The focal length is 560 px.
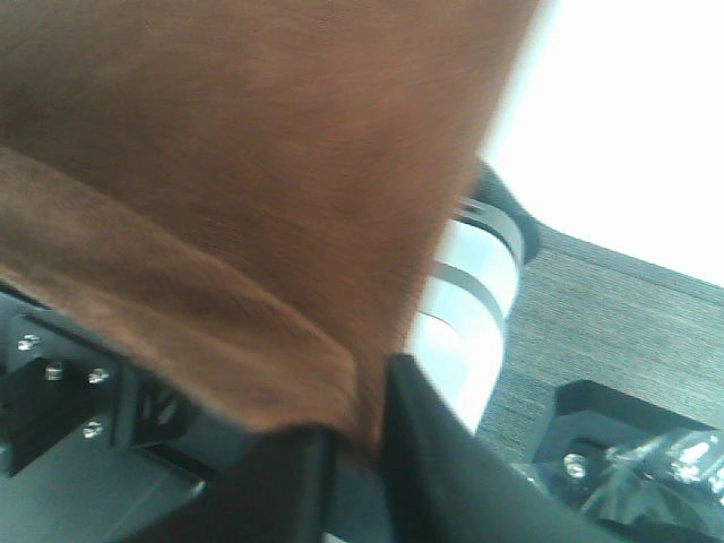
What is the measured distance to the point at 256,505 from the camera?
0.220 ft

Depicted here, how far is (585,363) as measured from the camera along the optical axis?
1.074 m

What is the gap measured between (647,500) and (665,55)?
180 millimetres

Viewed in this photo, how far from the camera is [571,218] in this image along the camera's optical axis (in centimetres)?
25.2

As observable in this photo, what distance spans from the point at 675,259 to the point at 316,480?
0.732 feet

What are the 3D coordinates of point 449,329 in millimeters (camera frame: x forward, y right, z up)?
(480, 74, -66)

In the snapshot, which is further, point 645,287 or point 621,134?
point 645,287

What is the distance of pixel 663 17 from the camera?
219 millimetres

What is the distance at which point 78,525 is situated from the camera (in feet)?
1.220

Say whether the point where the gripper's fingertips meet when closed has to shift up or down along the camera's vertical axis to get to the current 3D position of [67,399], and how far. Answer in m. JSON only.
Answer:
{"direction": "down", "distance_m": 0.049}

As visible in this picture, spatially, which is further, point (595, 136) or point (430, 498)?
point (595, 136)

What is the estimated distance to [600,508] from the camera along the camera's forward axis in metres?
0.230

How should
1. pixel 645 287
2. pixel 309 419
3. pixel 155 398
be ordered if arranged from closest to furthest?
1. pixel 309 419
2. pixel 155 398
3. pixel 645 287

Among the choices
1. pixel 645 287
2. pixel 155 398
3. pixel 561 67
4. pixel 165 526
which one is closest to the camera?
pixel 165 526

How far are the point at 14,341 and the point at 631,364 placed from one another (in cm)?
101.3

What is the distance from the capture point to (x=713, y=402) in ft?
3.357

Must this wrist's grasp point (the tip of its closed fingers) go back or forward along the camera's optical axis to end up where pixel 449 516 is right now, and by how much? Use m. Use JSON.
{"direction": "back", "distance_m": 0.056}

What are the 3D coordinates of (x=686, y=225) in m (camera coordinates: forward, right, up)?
(0.240, 0.136, 0.011)

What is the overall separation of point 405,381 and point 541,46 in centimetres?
18.1

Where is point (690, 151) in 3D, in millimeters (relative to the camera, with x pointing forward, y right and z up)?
(230, 132, 41)

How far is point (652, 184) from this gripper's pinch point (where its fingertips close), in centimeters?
17.9

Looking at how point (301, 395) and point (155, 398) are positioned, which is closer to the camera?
point (301, 395)

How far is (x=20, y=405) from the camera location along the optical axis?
296 mm

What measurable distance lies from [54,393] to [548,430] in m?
0.255

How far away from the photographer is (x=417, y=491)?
0.074 metres

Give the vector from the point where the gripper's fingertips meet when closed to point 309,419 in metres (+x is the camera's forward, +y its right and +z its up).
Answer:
(-0.031, -0.009, 0.005)
